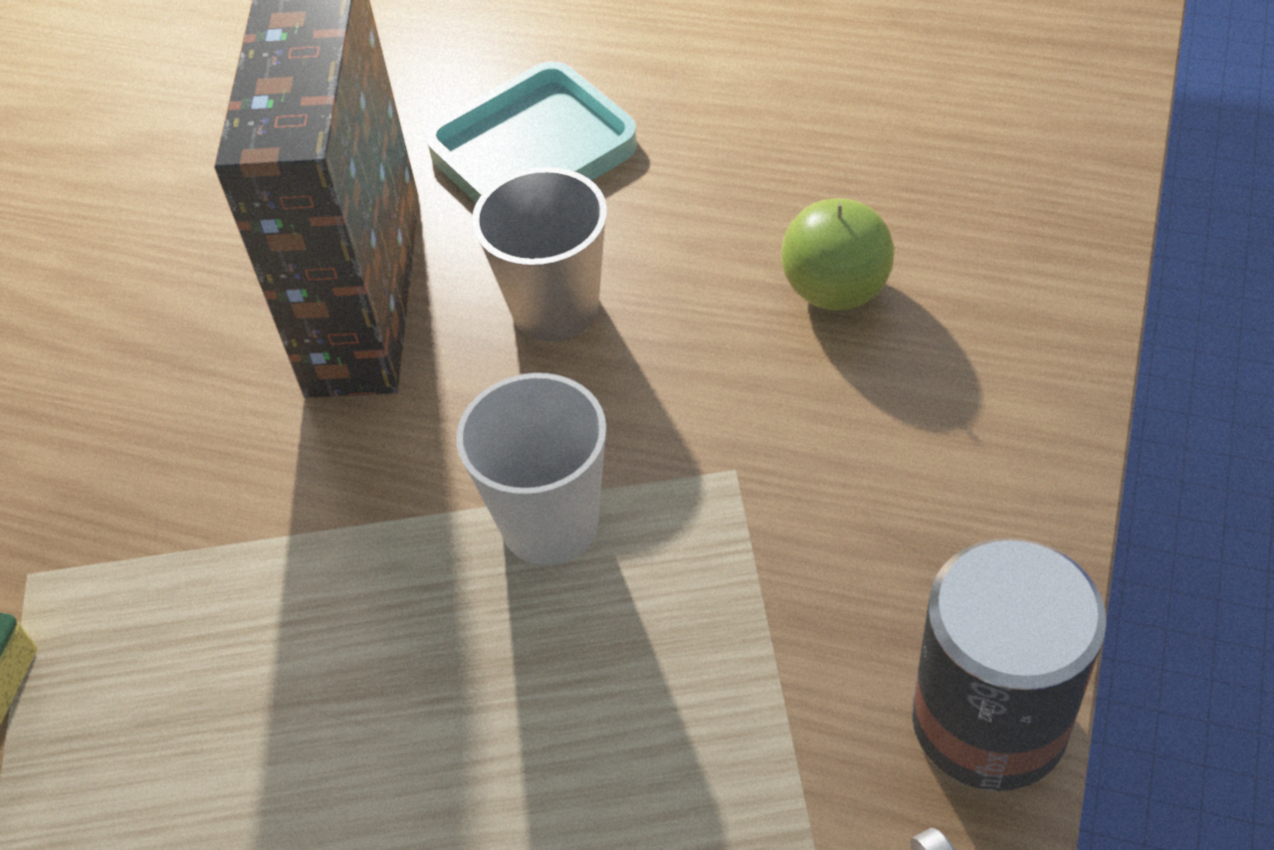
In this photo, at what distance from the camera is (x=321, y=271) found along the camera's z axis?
0.812 m

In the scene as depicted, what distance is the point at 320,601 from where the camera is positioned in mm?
813

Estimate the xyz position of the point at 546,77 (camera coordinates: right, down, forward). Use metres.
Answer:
(-0.061, -0.234, 1.041)

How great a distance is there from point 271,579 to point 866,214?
386mm

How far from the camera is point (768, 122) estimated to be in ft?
3.319

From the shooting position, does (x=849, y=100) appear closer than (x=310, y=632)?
No

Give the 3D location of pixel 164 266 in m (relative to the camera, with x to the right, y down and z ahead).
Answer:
(-0.296, -0.100, 0.971)

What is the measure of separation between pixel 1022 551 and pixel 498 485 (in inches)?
9.76

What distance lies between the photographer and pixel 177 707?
781 millimetres

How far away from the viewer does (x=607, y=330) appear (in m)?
0.913

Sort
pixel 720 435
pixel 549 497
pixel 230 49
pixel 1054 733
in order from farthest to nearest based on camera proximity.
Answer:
1. pixel 230 49
2. pixel 720 435
3. pixel 549 497
4. pixel 1054 733

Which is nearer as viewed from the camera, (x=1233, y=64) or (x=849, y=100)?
(x=849, y=100)

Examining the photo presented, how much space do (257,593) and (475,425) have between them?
0.500 feet

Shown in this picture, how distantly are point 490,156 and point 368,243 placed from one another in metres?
0.193

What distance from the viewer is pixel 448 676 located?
0.780 metres

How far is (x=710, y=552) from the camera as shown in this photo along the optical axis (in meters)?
0.814

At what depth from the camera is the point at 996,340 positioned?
88.7 cm
